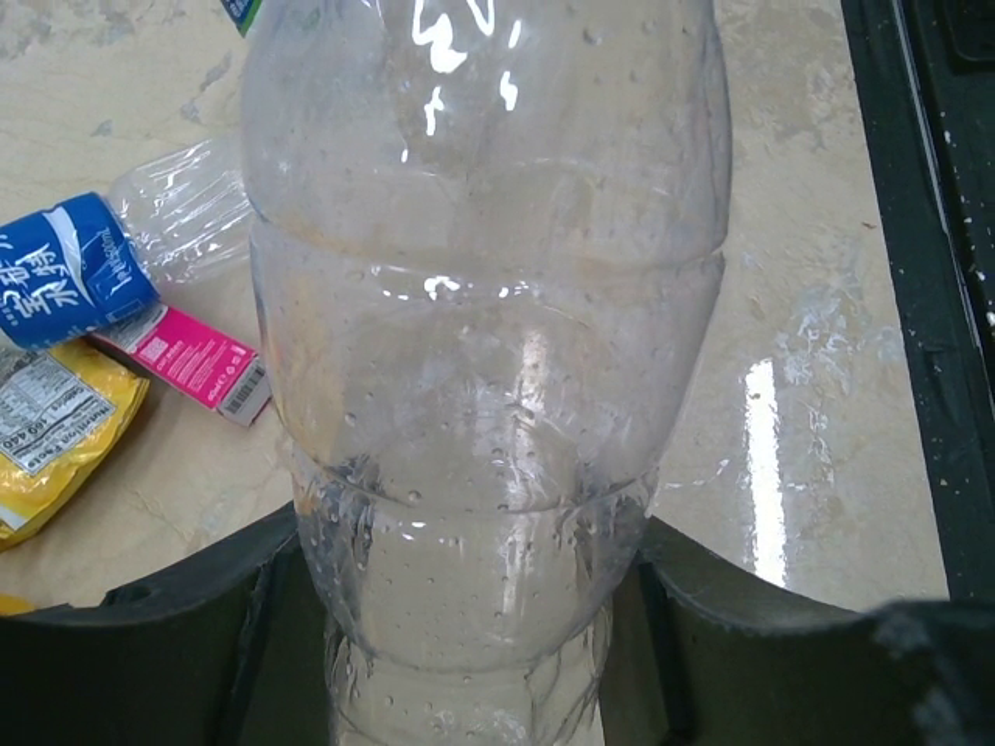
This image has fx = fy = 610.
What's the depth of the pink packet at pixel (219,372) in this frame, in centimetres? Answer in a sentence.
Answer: Relative to the camera, the pink packet at pixel (219,372) sits at a depth of 31.0 cm.
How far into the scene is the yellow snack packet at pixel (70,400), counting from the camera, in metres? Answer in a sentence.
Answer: From the lens, the yellow snack packet at pixel (70,400) is about 0.322 m away.
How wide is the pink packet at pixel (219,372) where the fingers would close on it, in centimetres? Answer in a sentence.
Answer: Side to side, the width of the pink packet at pixel (219,372) is about 3.5 cm.
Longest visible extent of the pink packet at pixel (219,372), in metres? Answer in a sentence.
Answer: Physically, the pink packet at pixel (219,372) is about 0.089 m in length.
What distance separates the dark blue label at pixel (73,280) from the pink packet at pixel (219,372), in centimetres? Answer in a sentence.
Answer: A string stretched from the dark blue label at pixel (73,280) to the pink packet at pixel (219,372) would measure 8.3 cm.
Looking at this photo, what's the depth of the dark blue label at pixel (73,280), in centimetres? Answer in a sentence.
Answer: From the viewpoint of this photo, the dark blue label at pixel (73,280) is 29.8 cm away.
